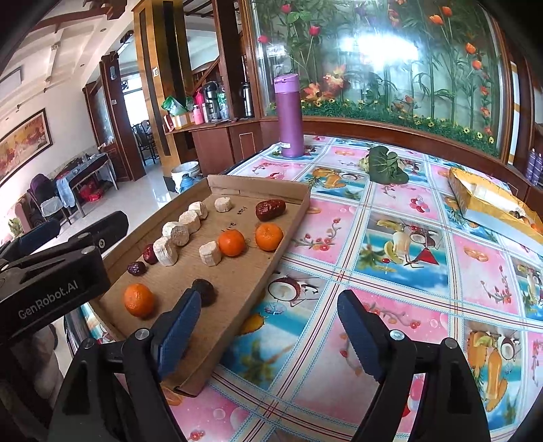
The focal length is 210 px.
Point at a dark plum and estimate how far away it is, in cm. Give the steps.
Pixel: (205, 291)
Edge pixels: (197, 278), (212, 304)
Span in pixels = sqrt((212 - 197)**2 + (304 - 278)**2) = 30 px
Real span ~ 2.9 cm
Depth = focal length * real span / span in pixels = 210 * 2.9 / 30 = 20.3 cm
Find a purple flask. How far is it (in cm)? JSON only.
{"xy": [289, 115], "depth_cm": 44.4}
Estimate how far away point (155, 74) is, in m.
1.356
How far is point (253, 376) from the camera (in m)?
0.137
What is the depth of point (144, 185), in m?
2.670
